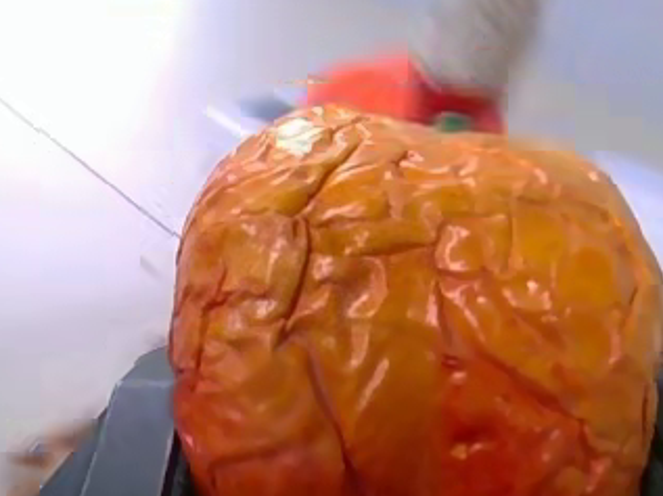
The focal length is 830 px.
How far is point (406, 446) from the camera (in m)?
0.062
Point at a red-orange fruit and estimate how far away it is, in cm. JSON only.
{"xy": [417, 446], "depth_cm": 6.2}
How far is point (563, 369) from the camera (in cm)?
6.4
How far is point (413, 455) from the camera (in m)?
0.062
